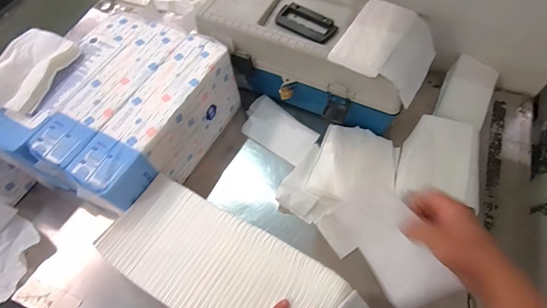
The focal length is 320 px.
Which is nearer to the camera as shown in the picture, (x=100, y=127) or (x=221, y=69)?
(x=100, y=127)

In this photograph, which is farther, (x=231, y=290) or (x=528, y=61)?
(x=528, y=61)

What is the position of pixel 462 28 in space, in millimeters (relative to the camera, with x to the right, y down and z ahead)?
(378, -250, 632)

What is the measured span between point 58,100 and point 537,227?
924 millimetres

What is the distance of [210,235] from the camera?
19.79 inches

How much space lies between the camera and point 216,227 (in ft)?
1.664

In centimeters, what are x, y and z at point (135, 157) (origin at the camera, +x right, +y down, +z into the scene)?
(-20.6, 0.6, 49.6)

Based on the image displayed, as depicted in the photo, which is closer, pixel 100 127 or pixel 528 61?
pixel 100 127

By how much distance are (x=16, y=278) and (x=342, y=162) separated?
23.51 inches

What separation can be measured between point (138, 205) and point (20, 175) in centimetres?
27.1

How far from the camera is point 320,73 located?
1.857 ft

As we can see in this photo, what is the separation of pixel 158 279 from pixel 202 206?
4.83 inches

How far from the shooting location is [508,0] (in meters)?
0.567

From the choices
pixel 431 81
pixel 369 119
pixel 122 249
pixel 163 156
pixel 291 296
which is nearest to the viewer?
pixel 291 296

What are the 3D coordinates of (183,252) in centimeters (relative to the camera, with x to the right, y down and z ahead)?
(-13.4, 14.9, 49.1)

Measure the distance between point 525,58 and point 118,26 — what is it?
782mm

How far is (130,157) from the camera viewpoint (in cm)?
49.4

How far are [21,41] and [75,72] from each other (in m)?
0.104

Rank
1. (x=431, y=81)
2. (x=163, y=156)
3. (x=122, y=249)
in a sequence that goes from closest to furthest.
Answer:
(x=122, y=249) → (x=163, y=156) → (x=431, y=81)

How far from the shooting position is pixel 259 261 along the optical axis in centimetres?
47.6

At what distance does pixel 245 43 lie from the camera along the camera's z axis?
0.592 meters

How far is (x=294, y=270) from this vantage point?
1.524ft

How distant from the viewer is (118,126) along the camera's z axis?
52.7cm
